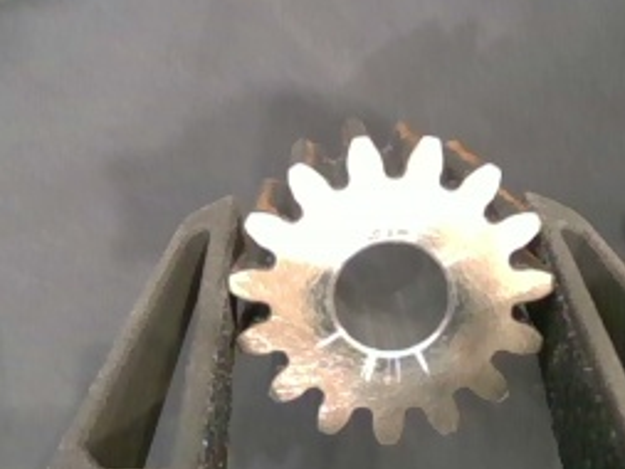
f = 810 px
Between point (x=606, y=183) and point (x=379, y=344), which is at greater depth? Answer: Point (x=606, y=183).
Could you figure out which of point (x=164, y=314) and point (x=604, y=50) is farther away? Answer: Point (x=604, y=50).
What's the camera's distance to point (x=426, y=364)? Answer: About 4.1 in.
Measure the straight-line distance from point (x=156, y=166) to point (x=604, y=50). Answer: About 4.0 in.
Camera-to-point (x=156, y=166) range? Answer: About 6.9 in.
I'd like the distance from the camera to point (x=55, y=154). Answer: About 6.9 in.
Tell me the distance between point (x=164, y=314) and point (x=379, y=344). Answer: About 1.1 in.
